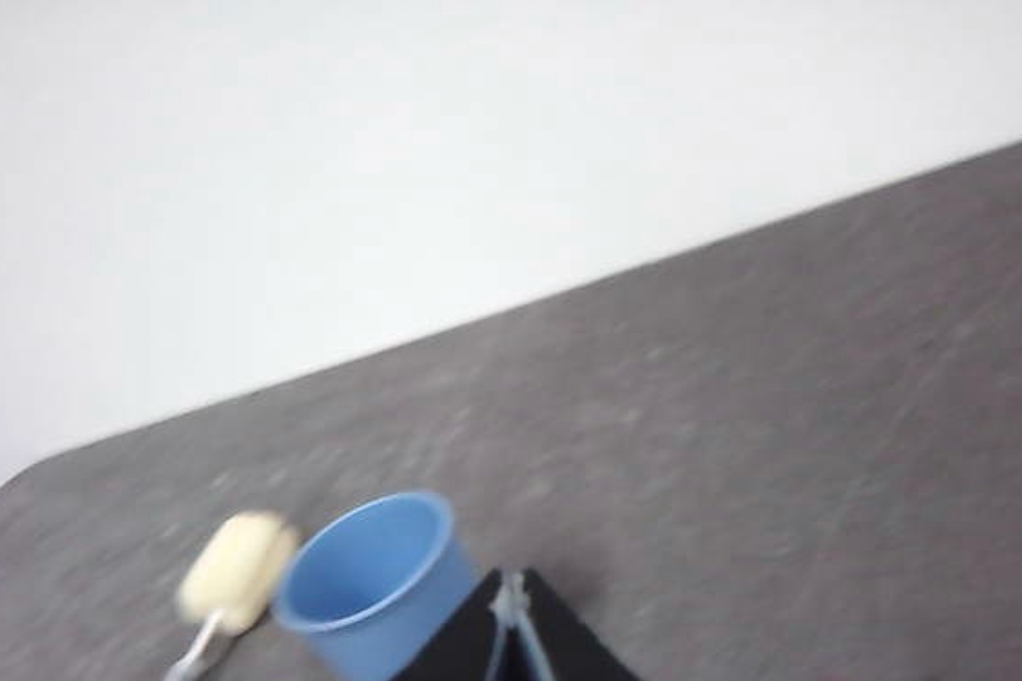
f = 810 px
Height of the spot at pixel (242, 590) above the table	2.6 centimeters
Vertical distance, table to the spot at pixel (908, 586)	0.0 centimeters
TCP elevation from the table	20.7 centimeters
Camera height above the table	29.1 centimeters
